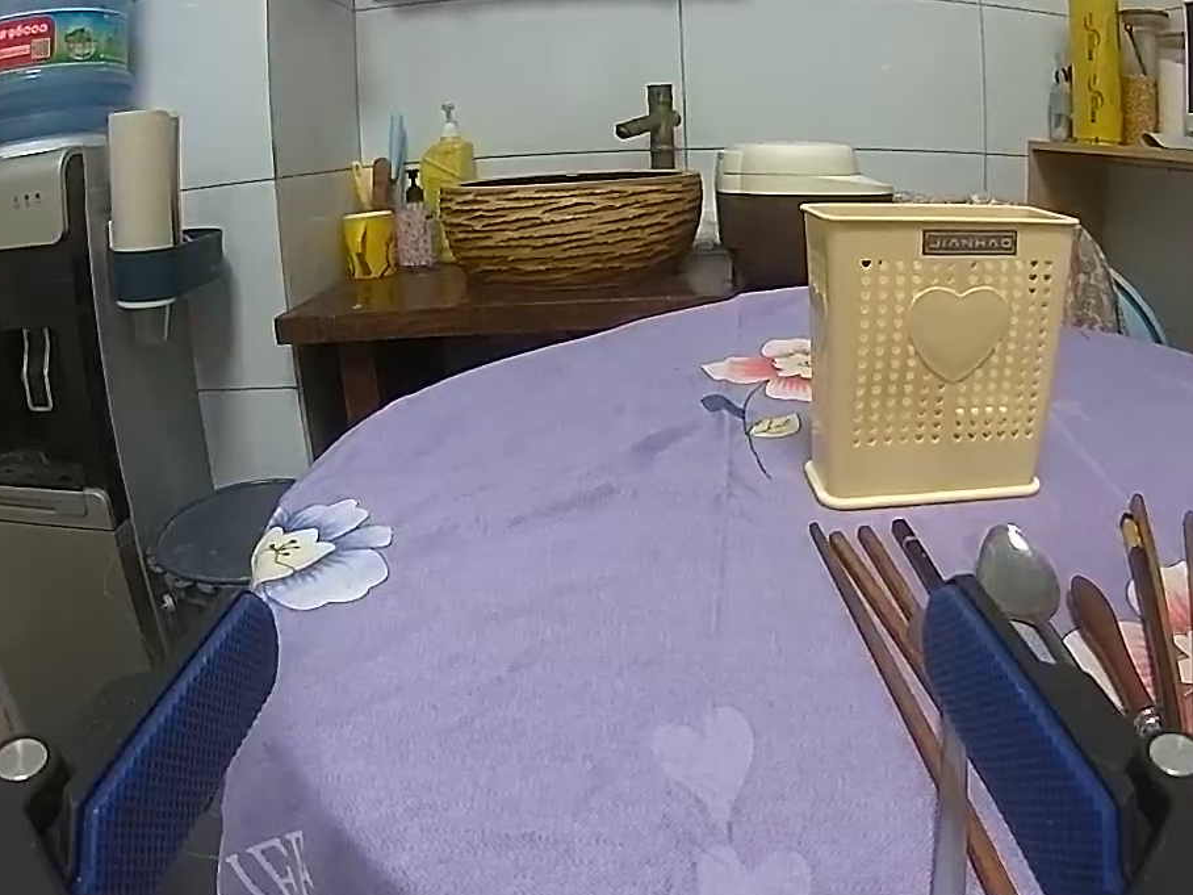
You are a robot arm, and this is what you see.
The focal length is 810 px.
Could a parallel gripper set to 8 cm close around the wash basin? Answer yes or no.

No

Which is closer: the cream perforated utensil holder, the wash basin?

The cream perforated utensil holder sits closer.

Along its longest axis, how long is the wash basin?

Around 34.6 cm long.

